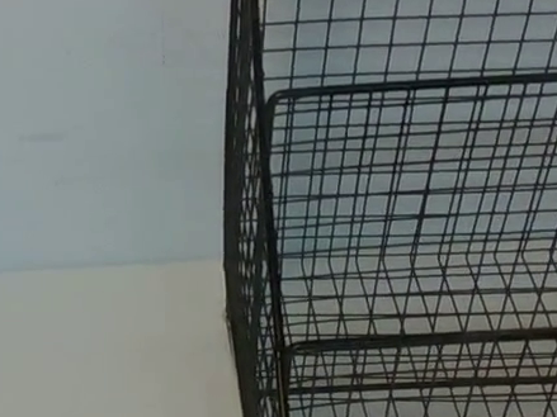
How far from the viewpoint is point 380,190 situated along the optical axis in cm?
59.1

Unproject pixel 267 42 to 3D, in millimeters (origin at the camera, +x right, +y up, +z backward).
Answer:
(-6, 74, -529)

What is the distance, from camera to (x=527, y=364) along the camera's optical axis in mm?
567

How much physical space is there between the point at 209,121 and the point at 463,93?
0.118 metres

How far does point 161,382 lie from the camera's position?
54.5 cm

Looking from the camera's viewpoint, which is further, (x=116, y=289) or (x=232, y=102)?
(x=116, y=289)

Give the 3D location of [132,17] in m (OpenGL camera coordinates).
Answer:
(-0.064, 0.084, -0.509)

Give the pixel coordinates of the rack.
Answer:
(256, 227)

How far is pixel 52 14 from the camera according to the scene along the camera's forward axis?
502 mm

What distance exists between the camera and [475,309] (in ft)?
1.955

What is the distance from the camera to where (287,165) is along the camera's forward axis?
0.571m

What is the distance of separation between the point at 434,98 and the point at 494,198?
8.1 centimetres

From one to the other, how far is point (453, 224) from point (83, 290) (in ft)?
0.639

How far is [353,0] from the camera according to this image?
0.524m

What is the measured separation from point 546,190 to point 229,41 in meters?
0.193

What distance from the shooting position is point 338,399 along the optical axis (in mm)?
540
